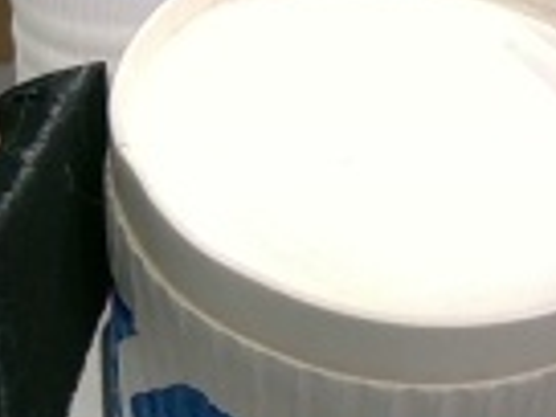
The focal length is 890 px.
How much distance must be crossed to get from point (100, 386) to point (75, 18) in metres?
0.192

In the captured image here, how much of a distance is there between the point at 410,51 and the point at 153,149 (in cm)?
3.3

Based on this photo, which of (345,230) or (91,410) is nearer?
(345,230)

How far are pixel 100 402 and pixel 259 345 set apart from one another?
0.376 m

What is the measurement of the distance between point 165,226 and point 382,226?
20 mm

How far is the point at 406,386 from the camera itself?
0.250 feet

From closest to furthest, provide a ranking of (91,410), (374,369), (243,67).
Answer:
(374,369) < (243,67) < (91,410)

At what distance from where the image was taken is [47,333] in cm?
8.7

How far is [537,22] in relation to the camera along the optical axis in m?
0.104

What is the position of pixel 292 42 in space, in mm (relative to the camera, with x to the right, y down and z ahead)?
(2, -19, 100)

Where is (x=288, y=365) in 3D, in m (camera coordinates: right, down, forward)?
(0.001, 0.014, 0.077)

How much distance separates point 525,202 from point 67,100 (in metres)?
0.048

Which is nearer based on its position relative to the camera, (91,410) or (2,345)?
(2,345)

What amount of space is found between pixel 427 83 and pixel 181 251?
0.035m

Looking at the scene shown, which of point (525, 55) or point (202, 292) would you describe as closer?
point (202, 292)

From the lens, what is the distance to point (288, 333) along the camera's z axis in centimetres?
7.6

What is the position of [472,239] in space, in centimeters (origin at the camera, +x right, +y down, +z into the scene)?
(1.8, 0.3, 8.3)

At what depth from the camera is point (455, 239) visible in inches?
3.28

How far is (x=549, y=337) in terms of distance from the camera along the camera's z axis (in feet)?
0.248

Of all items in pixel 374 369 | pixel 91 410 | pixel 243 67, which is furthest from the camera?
pixel 91 410

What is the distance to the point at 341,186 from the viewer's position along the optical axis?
88 mm

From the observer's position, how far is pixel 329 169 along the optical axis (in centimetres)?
8.9

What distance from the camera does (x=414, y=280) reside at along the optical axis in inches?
3.11
